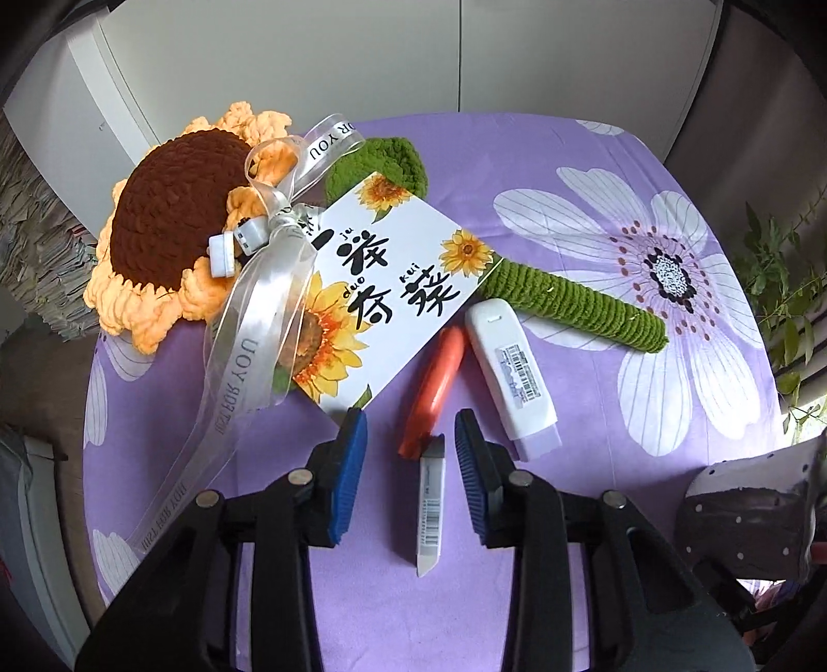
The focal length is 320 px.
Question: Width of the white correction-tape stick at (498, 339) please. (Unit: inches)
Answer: 1.0 in.

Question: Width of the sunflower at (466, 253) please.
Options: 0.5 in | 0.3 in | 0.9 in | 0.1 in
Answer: 0.9 in

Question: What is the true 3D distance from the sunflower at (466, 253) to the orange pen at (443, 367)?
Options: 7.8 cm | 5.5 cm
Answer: 5.5 cm

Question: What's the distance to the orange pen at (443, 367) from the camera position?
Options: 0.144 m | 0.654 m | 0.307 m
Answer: 0.144 m

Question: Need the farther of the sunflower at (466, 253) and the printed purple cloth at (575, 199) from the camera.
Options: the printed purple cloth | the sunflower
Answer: the printed purple cloth

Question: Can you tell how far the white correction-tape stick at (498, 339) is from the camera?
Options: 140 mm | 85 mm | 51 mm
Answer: 140 mm

